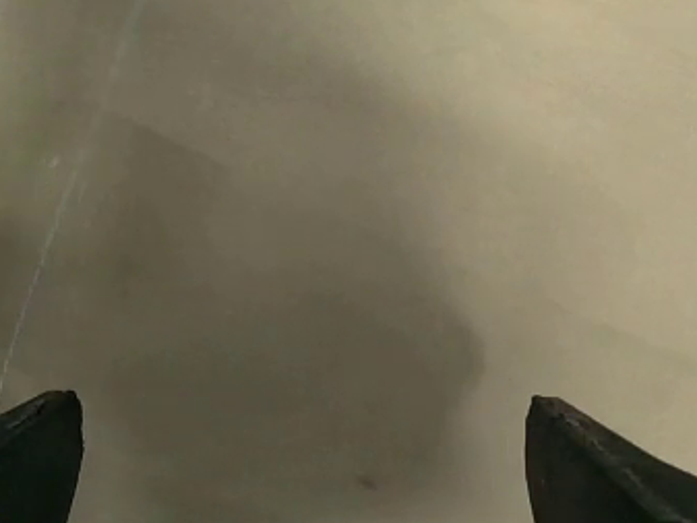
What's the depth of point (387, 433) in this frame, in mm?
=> It's about 172mm away.
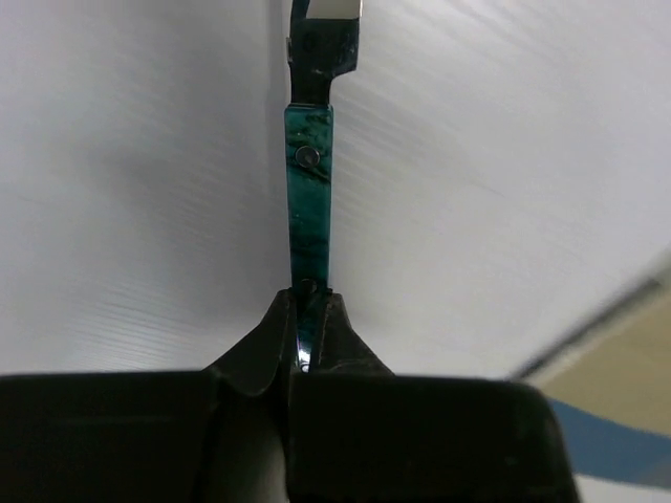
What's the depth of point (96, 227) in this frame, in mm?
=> It's about 133mm away.
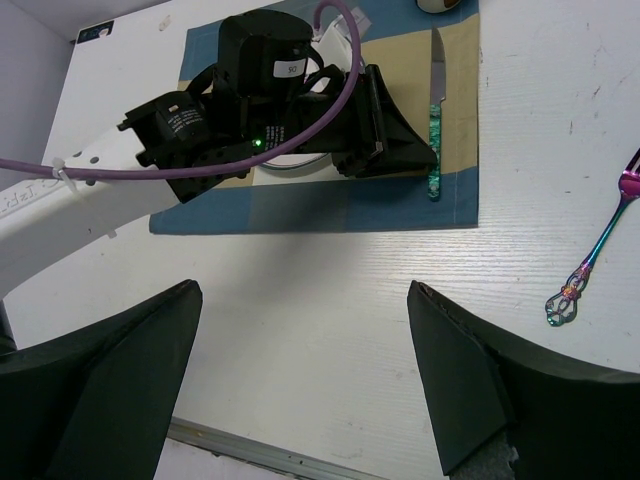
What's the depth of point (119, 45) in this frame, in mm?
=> It's about 764mm away.
